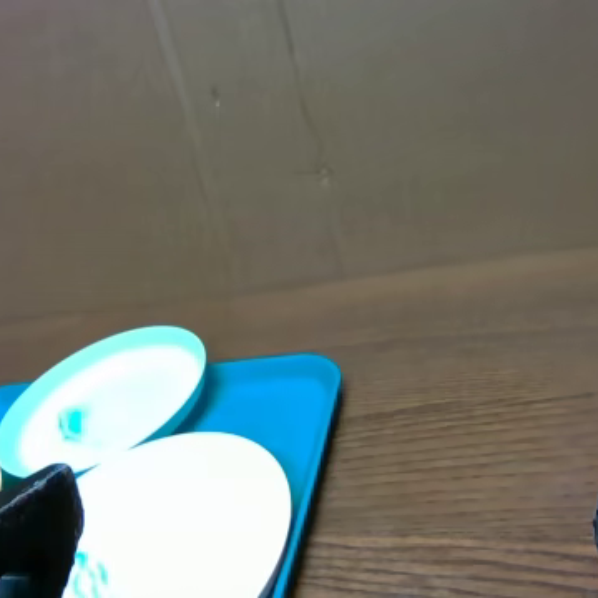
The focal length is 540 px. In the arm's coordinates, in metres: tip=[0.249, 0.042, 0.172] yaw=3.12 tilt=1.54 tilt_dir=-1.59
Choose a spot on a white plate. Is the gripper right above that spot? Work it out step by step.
White plate: at (183, 497)
Going straight down, the gripper lands: below the picture
Offset right in the picture ≈ -0.149 m
Offset up in the picture ≈ 0.197 m
Picture right, in the arm's axes = (cos(yaw), sin(yaw)) = (cos(3.12), sin(3.12)) = (-1.000, 0.022)
Picture up, in the arm's axes = (-sin(yaw), cos(yaw)) = (-0.022, -1.000)
Move = offset right × picture right + offset up × picture up = -0.149 × (-1.000, 0.022) + 0.197 × (-0.022, -1.000) = (0.145, -0.200) m
Goal = tip + move = (0.249, 0.042) + (0.145, -0.200) = (0.394, -0.158) m
Length of the move = √(0.145² + (-0.200)²) = 0.247 m
Lined up (within 0.02 m)? 0.247 ≥ 0.02, so no
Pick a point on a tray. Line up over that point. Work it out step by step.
Tray: at (308, 399)
Going straight down, the gripper lands: below the picture
Offset right in the picture ≈ -0.068 m
Offset up in the picture ≈ 0.288 m
Picture right, in the arm's axes = (cos(yaw), sin(yaw)) = (cos(3.12), sin(3.12)) = (-1.000, 0.022)
Picture up, in the arm's axes = (-sin(yaw), cos(yaw)) = (-0.022, -1.000)
Move = offset right × picture right + offset up × picture up = -0.068 × (-1.000, 0.022) + 0.288 × (-0.022, -1.000) = (0.062, -0.289) m
Goal = tip + move = (0.249, 0.042) + (0.062, -0.289) = (0.311, -0.247) m
Length of the move = √(0.062² + (-0.289)²) = 0.296 m
Lined up before the move (within 0.02 m)? 0.296 ≥ 0.02, so no
